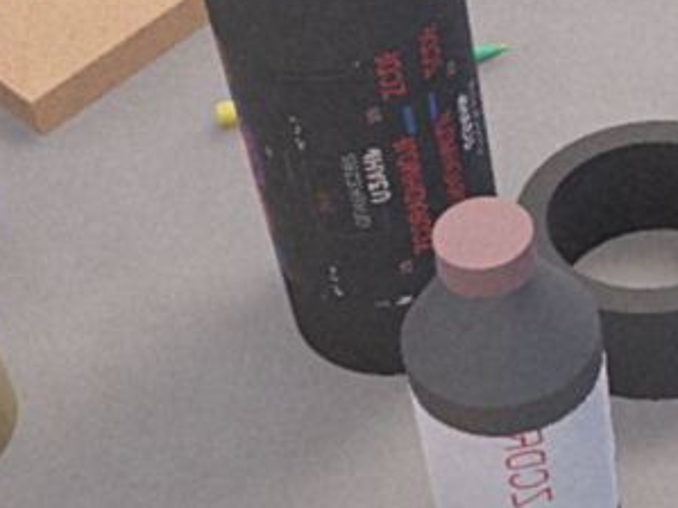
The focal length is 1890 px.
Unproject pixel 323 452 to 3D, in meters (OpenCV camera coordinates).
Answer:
(-0.006, 0.075, 0.709)

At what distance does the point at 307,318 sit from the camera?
0.73 meters

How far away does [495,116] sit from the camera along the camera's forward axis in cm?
82.3

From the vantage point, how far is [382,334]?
0.71 metres

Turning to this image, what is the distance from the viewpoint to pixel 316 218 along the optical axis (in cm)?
67.5

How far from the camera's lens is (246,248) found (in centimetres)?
79.3

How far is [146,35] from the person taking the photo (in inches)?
34.69

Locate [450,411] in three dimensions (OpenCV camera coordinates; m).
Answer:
(0.034, 0.049, 0.588)

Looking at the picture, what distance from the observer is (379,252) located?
2.236ft

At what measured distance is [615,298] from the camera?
2.209ft

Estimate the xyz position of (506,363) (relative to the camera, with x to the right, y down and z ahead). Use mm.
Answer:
(51, 33, 575)

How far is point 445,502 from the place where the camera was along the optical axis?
63.5 centimetres
